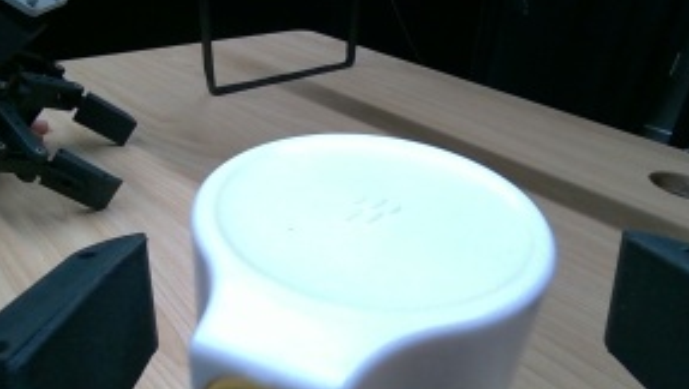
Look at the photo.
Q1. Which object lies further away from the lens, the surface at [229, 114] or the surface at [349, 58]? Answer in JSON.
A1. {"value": "surface at [349, 58]"}

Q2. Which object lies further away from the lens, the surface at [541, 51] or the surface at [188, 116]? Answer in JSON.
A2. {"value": "surface at [541, 51]"}

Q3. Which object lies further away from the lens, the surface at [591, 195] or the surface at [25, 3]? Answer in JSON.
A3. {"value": "surface at [591, 195]"}

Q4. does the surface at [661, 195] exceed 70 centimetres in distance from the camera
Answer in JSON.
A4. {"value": false}

